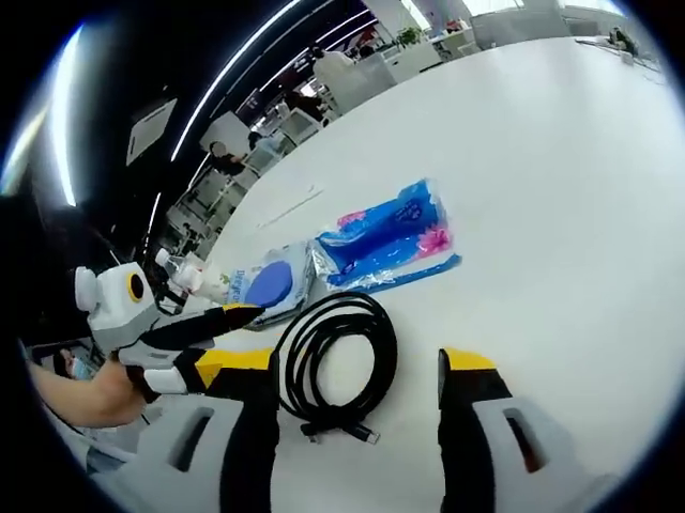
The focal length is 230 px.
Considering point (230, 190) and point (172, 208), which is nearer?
point (230, 190)

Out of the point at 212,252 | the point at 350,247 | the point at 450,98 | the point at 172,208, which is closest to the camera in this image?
the point at 350,247

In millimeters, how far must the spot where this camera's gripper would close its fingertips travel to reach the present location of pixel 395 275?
75

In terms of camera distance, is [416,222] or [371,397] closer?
[371,397]

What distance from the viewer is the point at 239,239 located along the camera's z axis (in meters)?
0.617

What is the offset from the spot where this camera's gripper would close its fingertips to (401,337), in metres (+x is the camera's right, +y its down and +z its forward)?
(0.025, 0.010, 0.029)

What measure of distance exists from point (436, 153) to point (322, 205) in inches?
8.00

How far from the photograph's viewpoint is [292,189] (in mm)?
554

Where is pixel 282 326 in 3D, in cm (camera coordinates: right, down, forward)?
(-8.6, 9.3, 25.1)

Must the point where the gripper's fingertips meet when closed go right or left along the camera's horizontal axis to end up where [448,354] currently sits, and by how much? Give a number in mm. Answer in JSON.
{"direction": "right", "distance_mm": 34}

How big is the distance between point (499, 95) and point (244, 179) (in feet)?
12.282

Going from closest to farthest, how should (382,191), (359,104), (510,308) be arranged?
(510,308)
(382,191)
(359,104)

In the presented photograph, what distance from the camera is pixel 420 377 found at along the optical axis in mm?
129

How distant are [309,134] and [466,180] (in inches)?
105.65

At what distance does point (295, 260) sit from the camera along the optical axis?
29.5 centimetres

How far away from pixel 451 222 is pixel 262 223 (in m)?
0.474

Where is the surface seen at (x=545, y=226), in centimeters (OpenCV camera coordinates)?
(14.8, -1.8, 12.6)

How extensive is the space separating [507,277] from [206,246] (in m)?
5.432

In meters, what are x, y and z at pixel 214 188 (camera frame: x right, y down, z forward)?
(-3.375, -1.486, 4.611)

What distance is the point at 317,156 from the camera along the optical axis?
1.997 feet

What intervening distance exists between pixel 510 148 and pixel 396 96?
0.522 metres

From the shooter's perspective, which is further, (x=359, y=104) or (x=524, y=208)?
(x=359, y=104)

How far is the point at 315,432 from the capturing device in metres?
0.133

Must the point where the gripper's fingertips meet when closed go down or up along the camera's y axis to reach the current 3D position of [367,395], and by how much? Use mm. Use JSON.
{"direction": "down", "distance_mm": 41}

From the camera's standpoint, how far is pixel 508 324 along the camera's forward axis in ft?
0.369

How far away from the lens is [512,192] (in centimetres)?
16.2

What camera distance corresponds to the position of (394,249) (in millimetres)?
206
